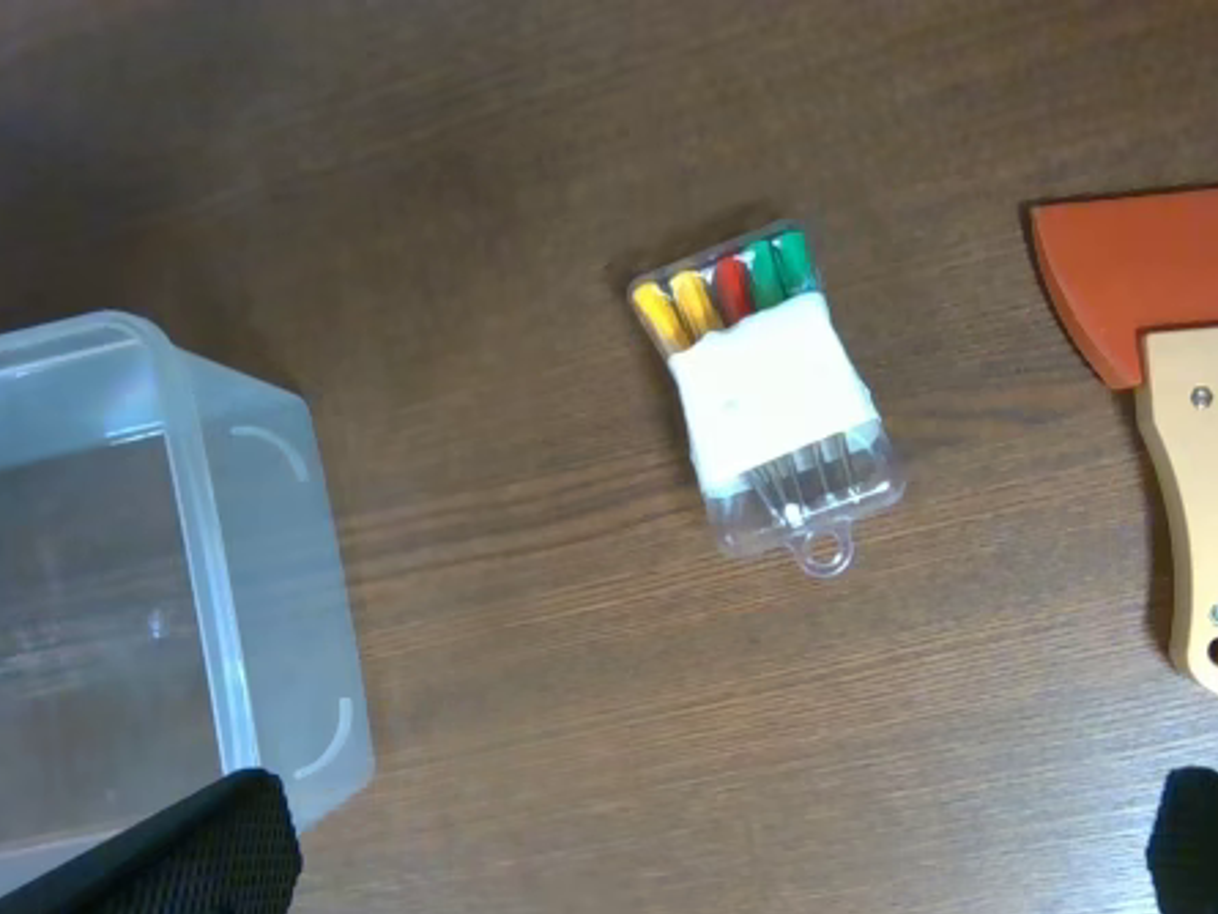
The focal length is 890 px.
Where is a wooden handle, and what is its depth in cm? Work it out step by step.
Location: (1194, 395)
Endpoints: (1189, 329), (1215, 692)
Span in the image = √((1215 − 1189)² + (692 − 329)²) = 364 px
Physical span ≈ 12.8 cm
Distance = focal length × physical span ÷ span in the image = 890 × 12.8 ÷ 364 = 31.3 cm
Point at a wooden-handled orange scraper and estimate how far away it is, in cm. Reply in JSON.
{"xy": [1170, 269], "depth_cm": 31.9}
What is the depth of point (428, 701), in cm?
35.6
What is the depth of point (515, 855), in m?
0.35
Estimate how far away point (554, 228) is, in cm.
35.8
